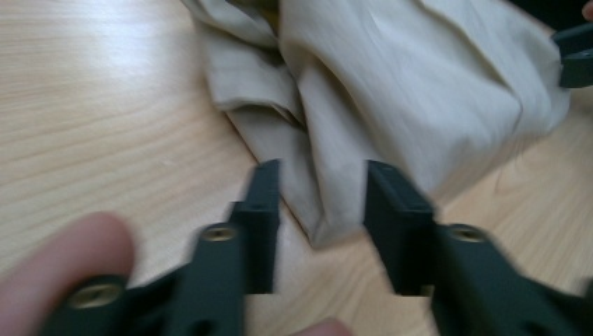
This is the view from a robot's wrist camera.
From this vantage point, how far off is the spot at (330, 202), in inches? 4.2 inches from the camera.
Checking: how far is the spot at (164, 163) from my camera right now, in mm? The depth is 125 millimetres.
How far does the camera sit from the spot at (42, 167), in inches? 4.3 inches or so.
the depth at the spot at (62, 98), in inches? It's about 5.1 inches away.
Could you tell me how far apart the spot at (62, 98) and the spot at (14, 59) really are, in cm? Just about 3.1 centimetres.
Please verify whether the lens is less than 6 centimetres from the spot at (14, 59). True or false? false
